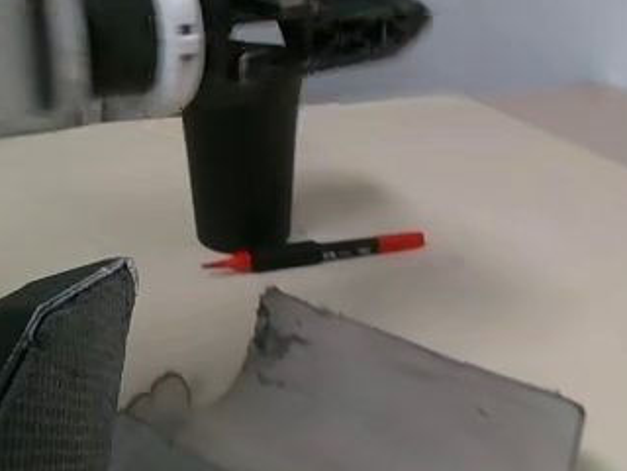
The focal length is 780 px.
What's the depth to point x=255, y=210? Roughly is fine. Spell it out.
Forty-nine centimetres.

For my depth test, please say which of point x=85, y=20 and point x=0, y=448 is the farther object.
Point x=85, y=20.

Would you say point x=308, y=244 sits under 27 centimetres away from the camera? Yes or no?
No.

So how far is point x=255, y=210 from point x=253, y=6? Roughly is fine. Spell it out.
Twenty-one centimetres.

dist point x=85, y=20 to point x=0, y=448? Roughly is fine. Spell it out.
Twenty-one centimetres.

Tell me whether point x=106, y=409 is closer to the camera than point x=200, y=413. Yes or no?
Yes.

Given 60 centimetres, is point x=253, y=6 nearer the camera than that? Yes or no?
Yes.

